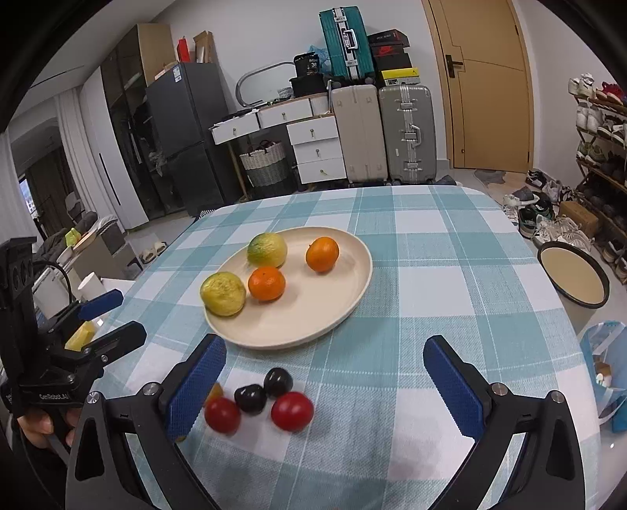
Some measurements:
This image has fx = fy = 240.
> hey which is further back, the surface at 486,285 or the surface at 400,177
surface at 400,177
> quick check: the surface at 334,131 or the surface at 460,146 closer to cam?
surface at 334,131
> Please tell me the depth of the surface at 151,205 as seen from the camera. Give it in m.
2.41
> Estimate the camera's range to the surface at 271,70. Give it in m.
1.60
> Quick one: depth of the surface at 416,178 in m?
1.63
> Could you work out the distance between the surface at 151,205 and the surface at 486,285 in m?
3.35
